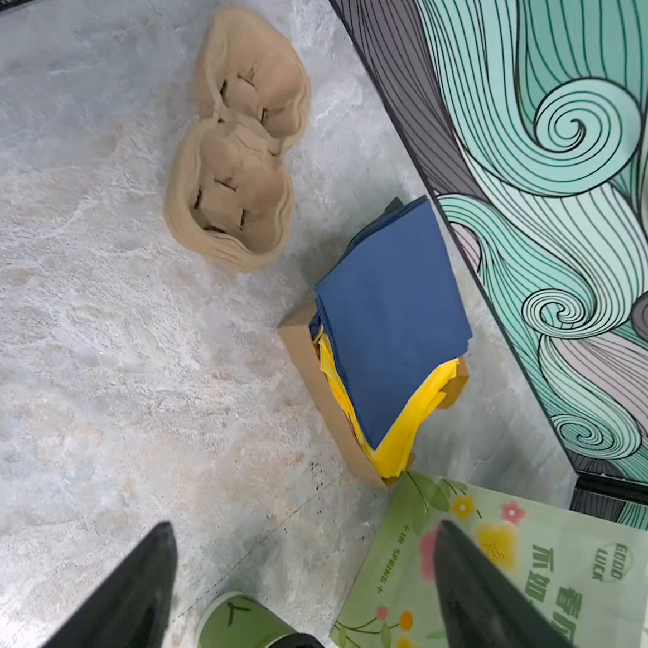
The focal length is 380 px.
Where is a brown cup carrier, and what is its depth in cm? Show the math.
Pixel: (230, 200)
Edge pixels: (218, 262), (266, 23)
Size in pixels = √((266 - 218)² + (262 - 23)²) = 244 px
True size ≈ 22.2 cm
Distance from the camera = focal length · true size / size in pixels = 380 · 22.2 / 244 = 34.6 cm
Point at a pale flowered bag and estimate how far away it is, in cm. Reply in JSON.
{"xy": [587, 567], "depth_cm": 32.0}
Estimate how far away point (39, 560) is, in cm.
27.9
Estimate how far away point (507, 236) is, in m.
0.626
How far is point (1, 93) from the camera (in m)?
0.285
